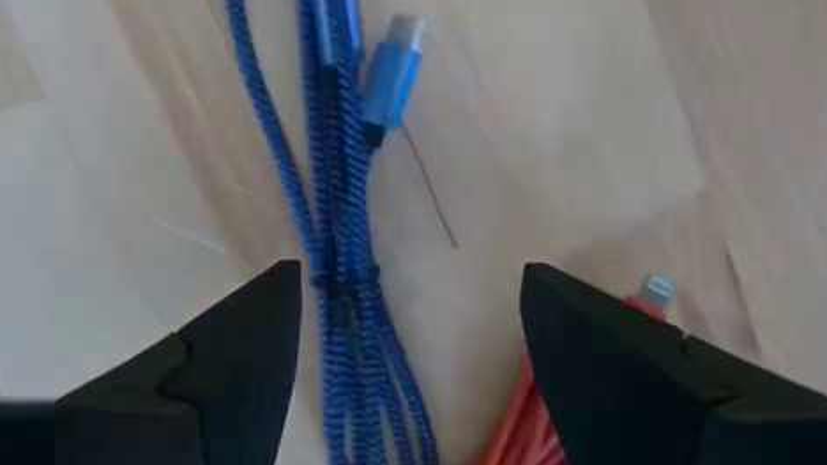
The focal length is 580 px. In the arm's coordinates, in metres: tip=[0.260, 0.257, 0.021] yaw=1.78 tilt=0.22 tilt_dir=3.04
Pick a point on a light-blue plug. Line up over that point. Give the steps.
Light-blue plug: pixel (389, 64)
Spot straight below the gripper: (394, 238)
Offset right in the picture ≈ -0.002 m
Offset up in the picture ≈ 0.042 m
Picture right, in the arm's axes = (cos(yaw), sin(yaw)) = (cos(1.78), sin(1.78)) = (-0.208, 0.978)
Picture up, in the arm's axes = (-sin(yaw), cos(yaw)) = (-0.978, -0.208)
Move = offset right * picture right + offset up * picture up = -0.002 * (-0.208, 0.978) + 0.042 * (-0.978, -0.208) = (-0.041, -0.011) m
Target = tip + move = (0.260, 0.257) + (-0.041, -0.011) = (0.219, 0.246) m
Distance to move = sqrt((-0.041)^2 + (-0.011)^2) = 0.042 m
Lined up to begin with (within 0.02 m)? 0.042 >= 0.02, so no
